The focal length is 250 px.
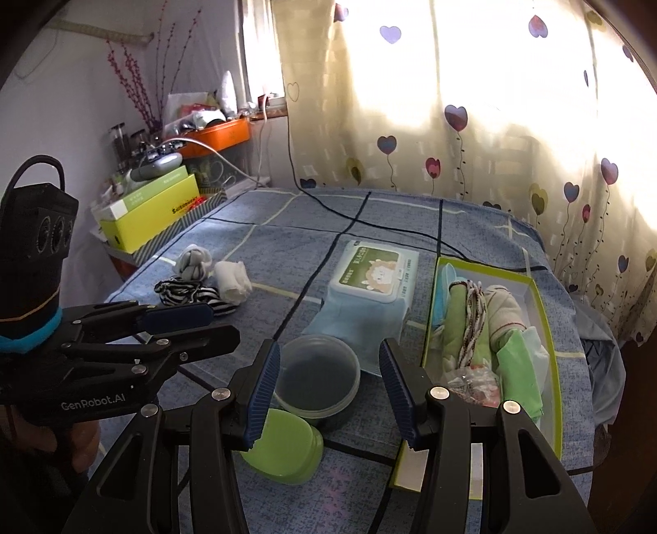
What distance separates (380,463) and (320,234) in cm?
35.5

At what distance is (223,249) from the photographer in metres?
0.434

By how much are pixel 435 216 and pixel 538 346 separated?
0.355 m

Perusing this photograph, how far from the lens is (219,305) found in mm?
297

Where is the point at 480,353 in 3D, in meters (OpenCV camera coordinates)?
(0.140, 0.068, 0.194)

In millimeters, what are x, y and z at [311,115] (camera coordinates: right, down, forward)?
(-39, -382, 499)

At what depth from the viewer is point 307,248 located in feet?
1.346

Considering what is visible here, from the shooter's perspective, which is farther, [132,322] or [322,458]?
[322,458]

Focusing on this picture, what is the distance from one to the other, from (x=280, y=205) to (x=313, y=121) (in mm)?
218

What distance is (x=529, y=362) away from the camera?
0.165 metres

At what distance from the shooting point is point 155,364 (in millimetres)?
91

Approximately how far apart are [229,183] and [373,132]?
1.587 ft

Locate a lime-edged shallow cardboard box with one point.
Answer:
(546,328)

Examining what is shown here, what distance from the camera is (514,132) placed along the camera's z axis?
366 millimetres

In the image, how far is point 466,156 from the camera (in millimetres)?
475

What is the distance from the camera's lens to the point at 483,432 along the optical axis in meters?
0.059

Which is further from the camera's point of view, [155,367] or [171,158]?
[171,158]

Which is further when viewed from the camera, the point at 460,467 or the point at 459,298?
the point at 459,298

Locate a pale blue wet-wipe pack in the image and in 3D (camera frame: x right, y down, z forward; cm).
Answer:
[370, 287], at (3.9, 0.8, 23.2)
